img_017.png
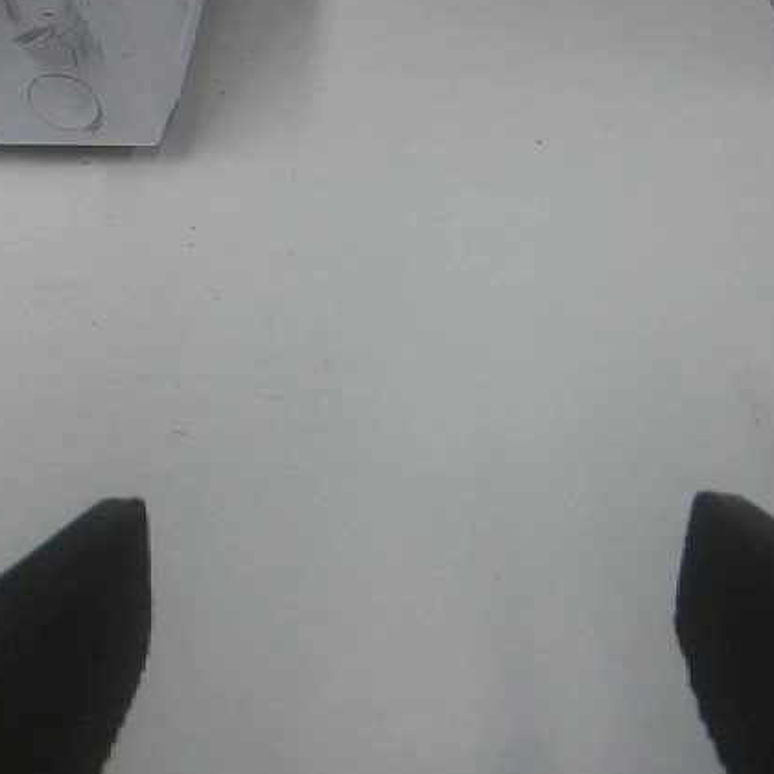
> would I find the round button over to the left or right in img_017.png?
Left
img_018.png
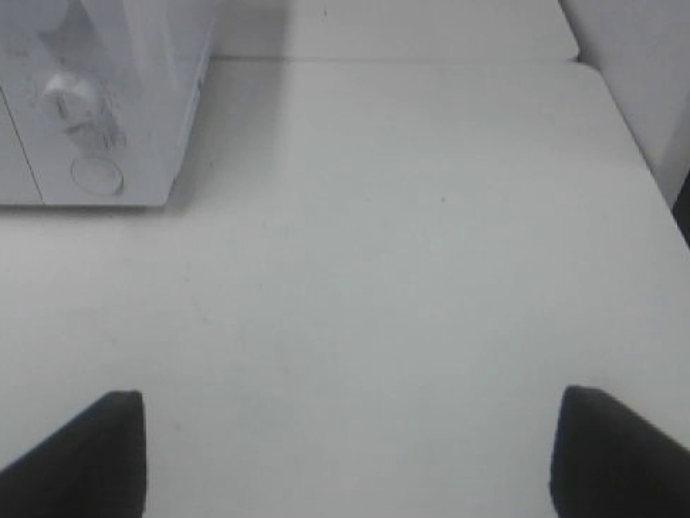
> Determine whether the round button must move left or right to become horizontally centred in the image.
Right
